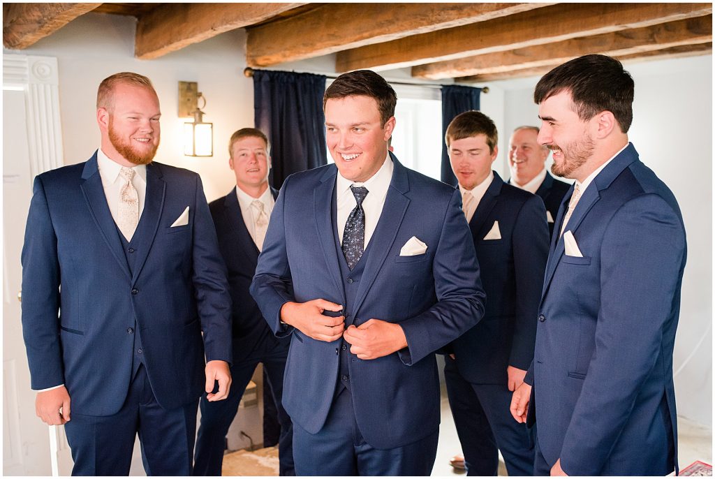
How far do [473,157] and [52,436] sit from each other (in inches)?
117

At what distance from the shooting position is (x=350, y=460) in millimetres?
1966

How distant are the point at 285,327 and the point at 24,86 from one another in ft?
8.41

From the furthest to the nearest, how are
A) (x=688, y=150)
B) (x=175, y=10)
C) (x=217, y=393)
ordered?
1. (x=688, y=150)
2. (x=175, y=10)
3. (x=217, y=393)

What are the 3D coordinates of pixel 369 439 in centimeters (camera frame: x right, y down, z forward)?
(4, 62, 190)

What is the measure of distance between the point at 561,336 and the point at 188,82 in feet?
10.6

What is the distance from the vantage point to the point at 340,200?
204 centimetres

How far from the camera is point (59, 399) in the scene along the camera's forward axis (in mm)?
2184

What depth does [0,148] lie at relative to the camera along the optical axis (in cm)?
316

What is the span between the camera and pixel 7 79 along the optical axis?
3443mm

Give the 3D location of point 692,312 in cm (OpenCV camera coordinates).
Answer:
(270, 59, 493)

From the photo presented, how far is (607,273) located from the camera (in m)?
1.58

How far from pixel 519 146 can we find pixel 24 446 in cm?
355

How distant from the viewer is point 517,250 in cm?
266

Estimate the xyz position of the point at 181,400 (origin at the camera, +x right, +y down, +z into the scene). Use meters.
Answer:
(-0.67, 0.61, 2.31)

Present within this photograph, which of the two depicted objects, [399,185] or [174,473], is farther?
[174,473]

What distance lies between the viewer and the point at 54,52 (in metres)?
3.59

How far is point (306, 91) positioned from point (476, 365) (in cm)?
269

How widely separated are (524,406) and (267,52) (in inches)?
116

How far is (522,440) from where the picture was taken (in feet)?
9.00

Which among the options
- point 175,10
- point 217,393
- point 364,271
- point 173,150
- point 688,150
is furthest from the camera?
point 688,150

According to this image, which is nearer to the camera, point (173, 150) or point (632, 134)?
point (173, 150)
